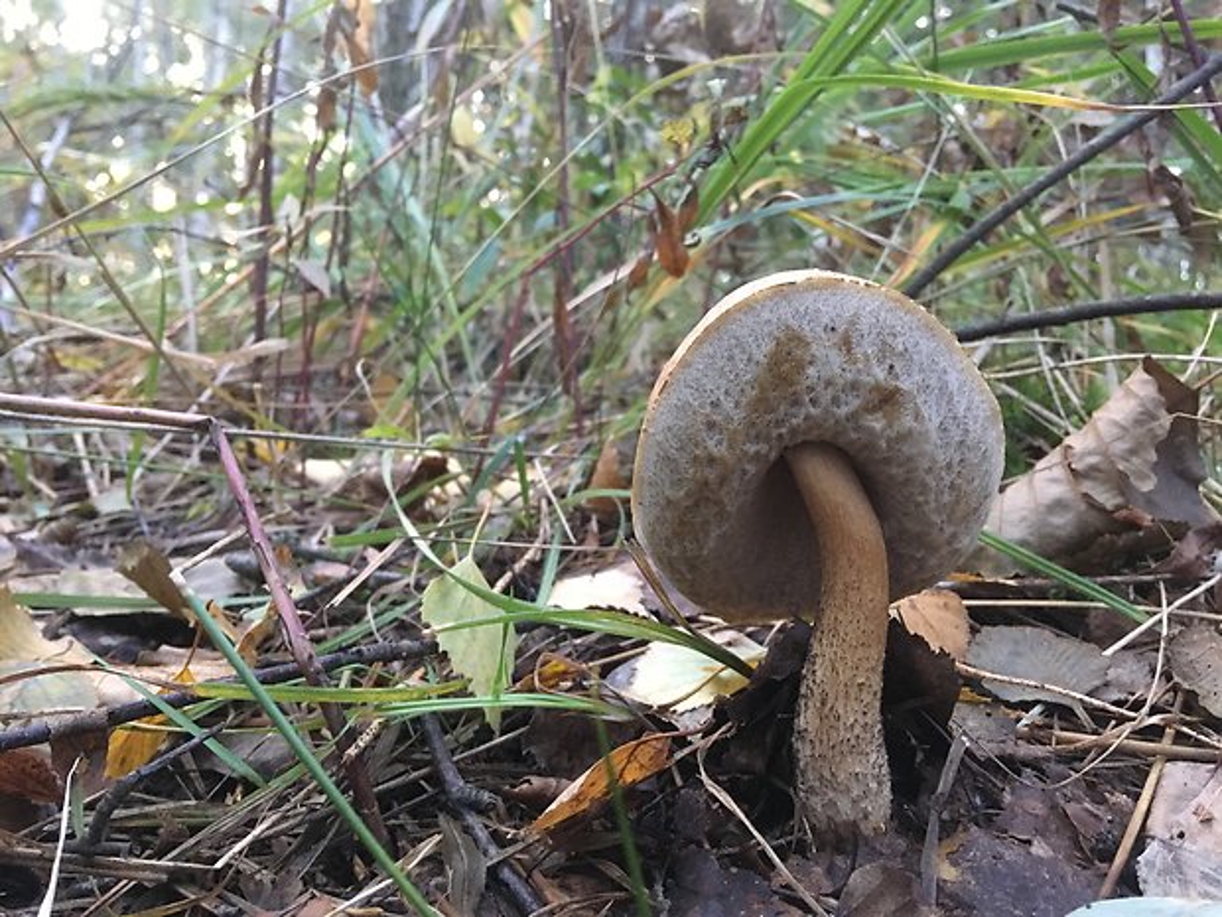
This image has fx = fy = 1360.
Q: How far into the scene is the yellow leaf at (602, 777), counting from the camera?
A: 27.5 centimeters
Q: How far is the mushroom stem at (844, 651) away from the mushroom at (818, 492)?
A: 3.4 centimeters
Q: Tell me the distance between the camera and the mushroom at (818, 492).
A: 28.9 centimeters
